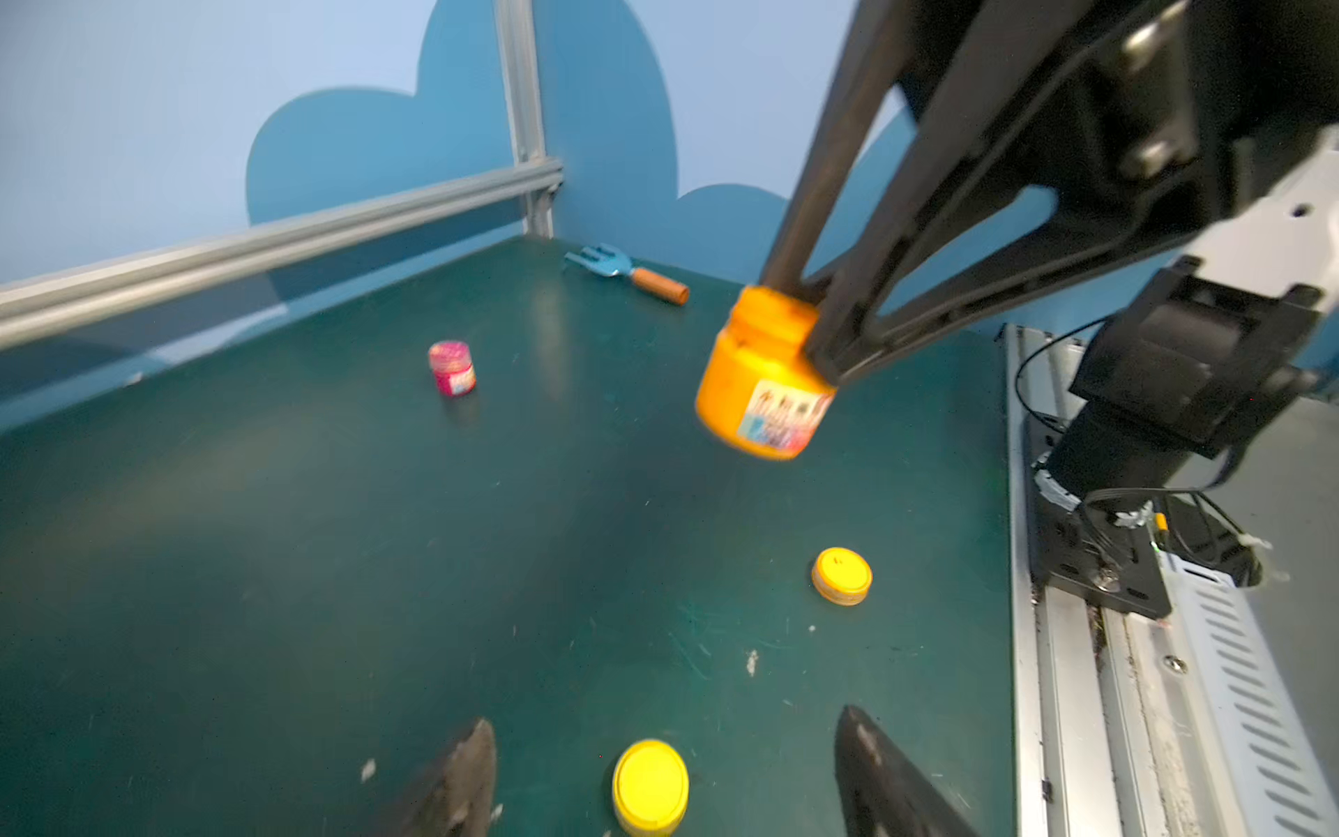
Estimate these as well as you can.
(1) Pulling a string tight with the small magenta paint jar seen at (448, 356) as the anchor and the orange-yellow plastic paint jar seen at (764, 396) as the far end, which way does it stretch in the image, left or right?
Solution: right
(2) If you kept only the pixel columns with index below width / 2, would the small magenta paint jar seen at (448, 356) still be visible?
Solution: yes
(3) In a depth map where nearer surfaces are rendered brighter, which of the orange-yellow plastic paint jar seen at (764, 396) or the small magenta paint jar seen at (448, 356) would appear brighter?
Solution: the orange-yellow plastic paint jar
